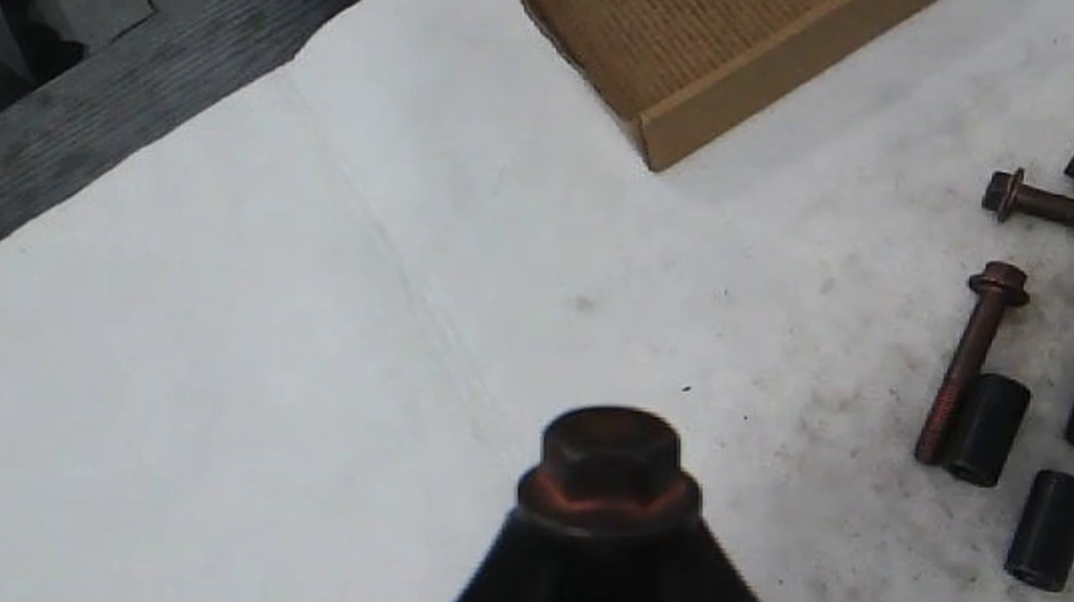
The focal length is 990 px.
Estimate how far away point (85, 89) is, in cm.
49.4
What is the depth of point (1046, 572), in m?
0.302
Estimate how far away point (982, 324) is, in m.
0.339
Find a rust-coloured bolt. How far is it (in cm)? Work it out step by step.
Position in the image: (1000, 287)
Endpoints: (923, 425), (1012, 265)
Size in pixels = sqrt((1012 - 923)**2 + (425 - 265)**2) = 183 px
Actual size ~ 6.3 cm
Distance = focal length * actual size / size in pixels = 990 * 6.3 / 183 = 34.1 cm
